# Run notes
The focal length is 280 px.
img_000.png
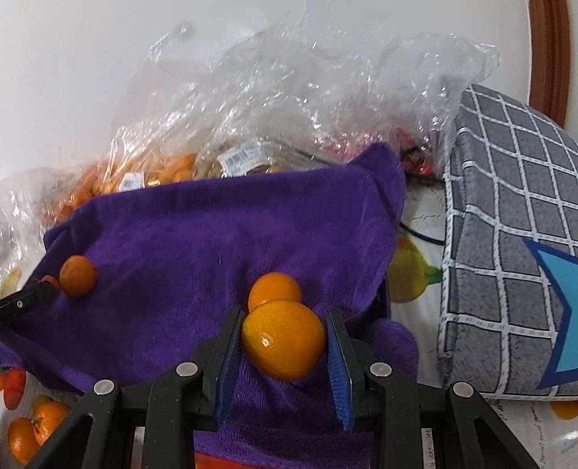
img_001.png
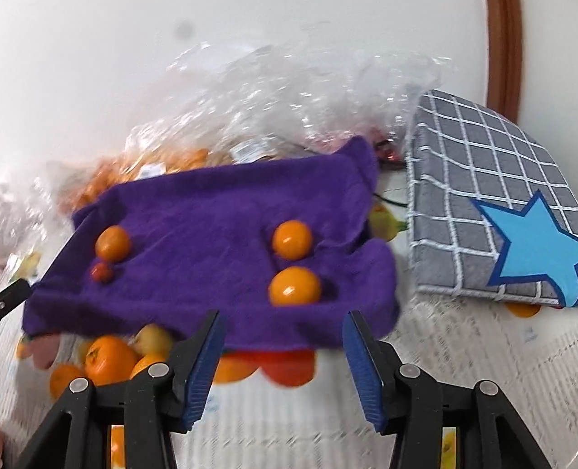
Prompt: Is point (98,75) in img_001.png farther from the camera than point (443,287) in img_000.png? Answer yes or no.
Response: Yes.

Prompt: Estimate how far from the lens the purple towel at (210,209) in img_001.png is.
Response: Roughly 32 cm.

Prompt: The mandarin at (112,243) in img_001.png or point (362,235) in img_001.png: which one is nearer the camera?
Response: Point (362,235) in img_001.png.

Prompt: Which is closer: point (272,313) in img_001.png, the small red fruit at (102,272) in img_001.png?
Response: Point (272,313) in img_001.png.

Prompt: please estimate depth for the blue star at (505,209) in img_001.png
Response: Roughly 23 cm.

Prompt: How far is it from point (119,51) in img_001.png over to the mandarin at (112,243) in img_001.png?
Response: Roughly 36 cm.

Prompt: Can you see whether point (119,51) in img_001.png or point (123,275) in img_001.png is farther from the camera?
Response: Point (119,51) in img_001.png.

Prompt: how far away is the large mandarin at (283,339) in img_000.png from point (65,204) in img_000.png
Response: Roughly 41 cm.

